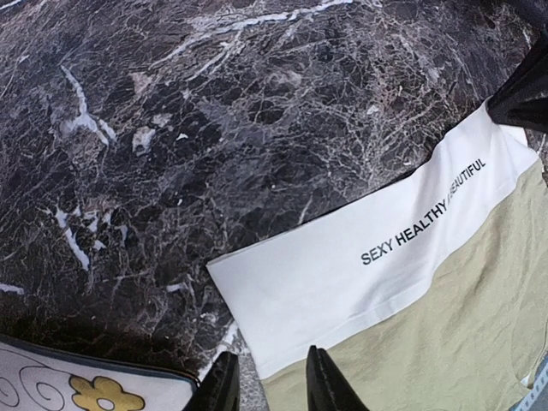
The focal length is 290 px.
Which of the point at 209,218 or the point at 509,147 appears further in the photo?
the point at 509,147

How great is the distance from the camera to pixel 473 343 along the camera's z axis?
0.18m

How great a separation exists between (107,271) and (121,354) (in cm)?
5.1

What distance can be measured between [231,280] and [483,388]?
0.25 m

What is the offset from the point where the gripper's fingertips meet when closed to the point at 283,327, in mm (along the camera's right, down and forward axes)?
(7, 14, 63)

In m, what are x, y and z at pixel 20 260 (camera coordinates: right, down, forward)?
(-0.152, 0.033, 0.135)

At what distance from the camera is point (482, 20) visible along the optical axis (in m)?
0.19

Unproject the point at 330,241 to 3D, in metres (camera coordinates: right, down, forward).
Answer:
(0.035, 0.020, 0.161)

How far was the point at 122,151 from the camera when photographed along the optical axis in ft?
0.48

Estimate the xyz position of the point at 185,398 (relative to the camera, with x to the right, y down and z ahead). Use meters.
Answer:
(-0.044, 0.103, 0.131)

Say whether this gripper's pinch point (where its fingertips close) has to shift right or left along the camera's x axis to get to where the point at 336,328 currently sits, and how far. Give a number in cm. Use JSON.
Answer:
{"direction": "right", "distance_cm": 3.9}

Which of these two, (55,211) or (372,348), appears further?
(372,348)

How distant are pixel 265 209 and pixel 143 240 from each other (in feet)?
0.22

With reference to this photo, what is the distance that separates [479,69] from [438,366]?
24.3cm

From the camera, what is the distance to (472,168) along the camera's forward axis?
7.03 inches

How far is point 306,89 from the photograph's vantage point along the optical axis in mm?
163

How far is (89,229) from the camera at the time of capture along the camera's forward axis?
143 mm

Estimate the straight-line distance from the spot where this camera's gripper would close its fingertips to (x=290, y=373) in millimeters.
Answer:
79

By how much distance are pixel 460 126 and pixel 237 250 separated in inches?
7.06

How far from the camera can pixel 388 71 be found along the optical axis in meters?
0.17

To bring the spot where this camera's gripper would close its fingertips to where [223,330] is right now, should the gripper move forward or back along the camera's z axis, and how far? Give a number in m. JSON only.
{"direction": "forward", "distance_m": 0.059}

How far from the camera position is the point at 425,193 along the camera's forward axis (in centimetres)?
17.1

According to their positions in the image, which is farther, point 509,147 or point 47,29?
point 509,147

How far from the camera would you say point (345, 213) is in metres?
0.16

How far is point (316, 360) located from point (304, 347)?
8.3cm
